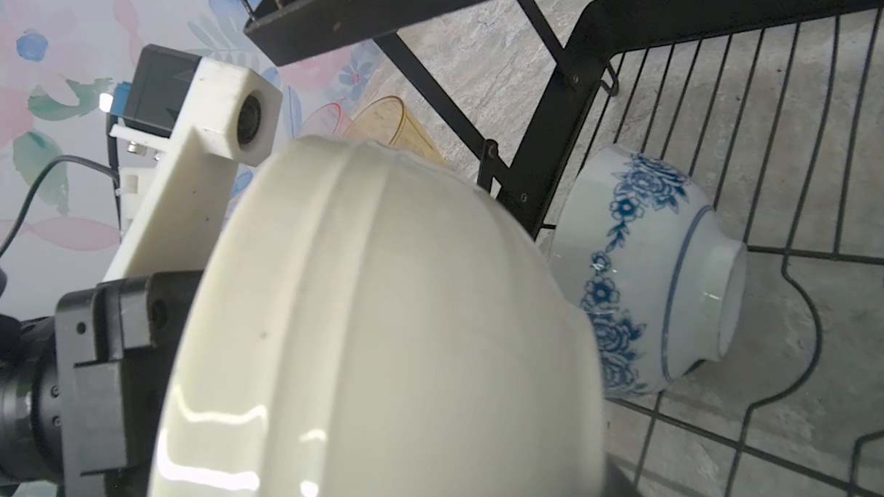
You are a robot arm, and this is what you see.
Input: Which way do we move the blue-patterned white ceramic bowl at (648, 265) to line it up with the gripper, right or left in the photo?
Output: left
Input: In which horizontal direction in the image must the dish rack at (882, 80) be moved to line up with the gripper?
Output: left
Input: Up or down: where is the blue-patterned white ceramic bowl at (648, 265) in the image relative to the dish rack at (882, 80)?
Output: down
